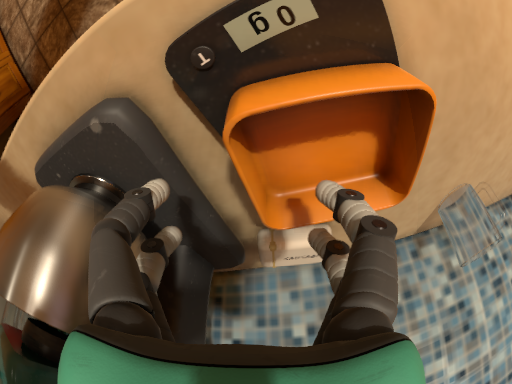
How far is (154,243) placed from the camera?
118 millimetres

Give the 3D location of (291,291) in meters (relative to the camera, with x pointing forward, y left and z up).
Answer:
(0.408, -0.077, -0.215)

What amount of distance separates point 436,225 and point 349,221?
0.486 m

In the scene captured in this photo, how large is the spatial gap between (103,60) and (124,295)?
0.195 m

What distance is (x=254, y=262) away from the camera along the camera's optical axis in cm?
43.8

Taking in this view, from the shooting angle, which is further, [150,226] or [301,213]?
[150,226]

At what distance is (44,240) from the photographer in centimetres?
8.7

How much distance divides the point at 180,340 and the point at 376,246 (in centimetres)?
28.0

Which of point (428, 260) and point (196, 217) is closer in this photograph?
point (196, 217)

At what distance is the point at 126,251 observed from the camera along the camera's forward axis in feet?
0.196

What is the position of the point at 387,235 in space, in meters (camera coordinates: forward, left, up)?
(0.068, -0.051, -0.017)

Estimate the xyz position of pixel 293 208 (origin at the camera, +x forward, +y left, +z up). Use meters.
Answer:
(0.211, -0.039, -0.017)

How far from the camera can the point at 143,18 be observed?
0.104 m

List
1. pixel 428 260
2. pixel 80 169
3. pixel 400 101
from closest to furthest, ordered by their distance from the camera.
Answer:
pixel 400 101
pixel 80 169
pixel 428 260

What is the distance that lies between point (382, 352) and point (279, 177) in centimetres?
19.0

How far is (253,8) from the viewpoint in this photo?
3.82 inches

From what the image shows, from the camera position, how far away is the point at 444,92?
0.461 feet

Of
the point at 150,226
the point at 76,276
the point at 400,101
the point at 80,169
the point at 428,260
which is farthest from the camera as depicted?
the point at 428,260

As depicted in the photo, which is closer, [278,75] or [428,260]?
[278,75]

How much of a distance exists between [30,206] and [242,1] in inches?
8.79

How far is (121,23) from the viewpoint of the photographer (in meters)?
0.102

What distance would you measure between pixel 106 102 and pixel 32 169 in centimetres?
27.1

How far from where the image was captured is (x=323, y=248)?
4.99 inches
